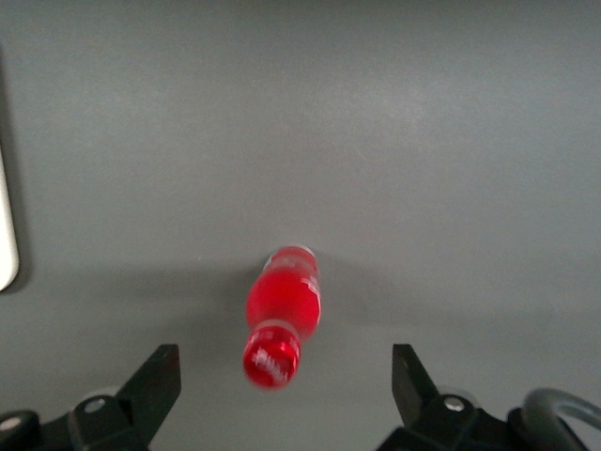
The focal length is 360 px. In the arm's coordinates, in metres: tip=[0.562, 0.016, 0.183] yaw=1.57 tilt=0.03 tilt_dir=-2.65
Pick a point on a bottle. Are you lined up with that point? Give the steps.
Bottle: pixel (283, 304)
Where the gripper would land: (283, 343)
Error right in the picture ≈ -0.003 m
Error up in the picture ≈ 0.003 m
Picture right, in the arm's axes = (cos(yaw), sin(yaw)) = (cos(1.57), sin(1.57)) = (0.001, 1.000)
Picture up, in the arm's axes = (-sin(yaw), cos(yaw)) = (-1.000, 0.001)
Move = error right · picture right + error up · picture up = -0.003 · (0.001, 1.000) + 0.003 · (-1.000, 0.001) = (-0.003, -0.003) m
New position = tip + move = (0.562, 0.016) + (-0.003, -0.003) = (0.559, 0.013) m
Distance to move = √((-0.003)² + (-0.003)²) = 0.004 m
Lined up (within 0.02 m)? 0.004 < 0.02, so yes
